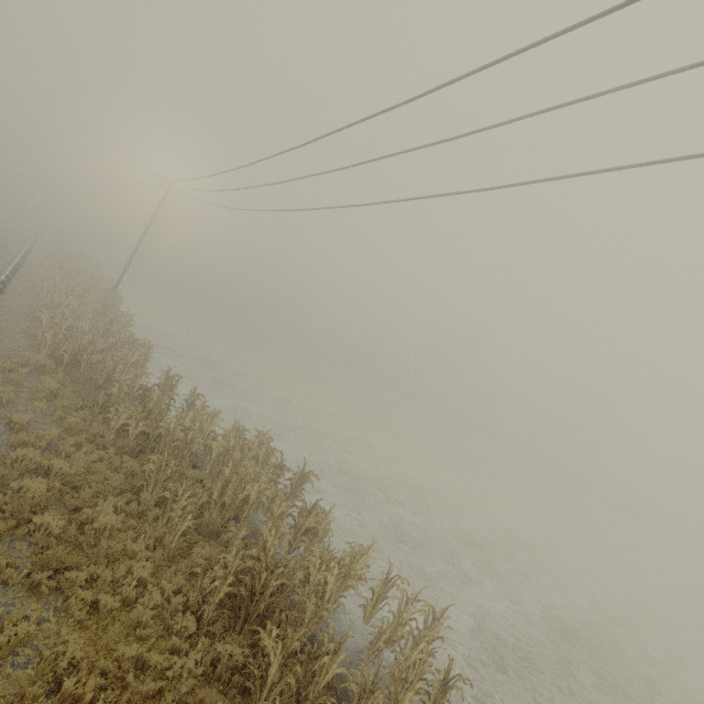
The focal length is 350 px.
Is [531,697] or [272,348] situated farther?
[272,348]

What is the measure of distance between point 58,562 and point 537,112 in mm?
12178

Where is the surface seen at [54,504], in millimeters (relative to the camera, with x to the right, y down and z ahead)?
(-7218, 3696, 8539)

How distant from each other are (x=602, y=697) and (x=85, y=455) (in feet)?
57.8

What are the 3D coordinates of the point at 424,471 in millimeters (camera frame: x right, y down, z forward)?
(5530, 9160, 27016)

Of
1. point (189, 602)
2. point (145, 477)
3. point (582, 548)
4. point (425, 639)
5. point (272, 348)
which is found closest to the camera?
point (189, 602)

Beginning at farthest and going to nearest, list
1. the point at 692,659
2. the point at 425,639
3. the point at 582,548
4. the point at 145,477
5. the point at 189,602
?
the point at 582,548, the point at 692,659, the point at 145,477, the point at 425,639, the point at 189,602

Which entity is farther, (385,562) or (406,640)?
(385,562)

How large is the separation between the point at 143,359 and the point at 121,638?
1529 cm

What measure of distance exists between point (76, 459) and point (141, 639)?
5.54 m

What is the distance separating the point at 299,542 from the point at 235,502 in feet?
7.72

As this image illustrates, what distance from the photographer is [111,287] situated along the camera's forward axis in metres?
34.3

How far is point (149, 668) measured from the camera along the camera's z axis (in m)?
6.34

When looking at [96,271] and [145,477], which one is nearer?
[145,477]

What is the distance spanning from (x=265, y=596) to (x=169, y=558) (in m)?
3.29

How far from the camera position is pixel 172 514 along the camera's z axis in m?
9.12

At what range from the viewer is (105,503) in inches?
345

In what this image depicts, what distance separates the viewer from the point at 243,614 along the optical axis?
23.4 feet

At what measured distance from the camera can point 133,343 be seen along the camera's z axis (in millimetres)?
18250
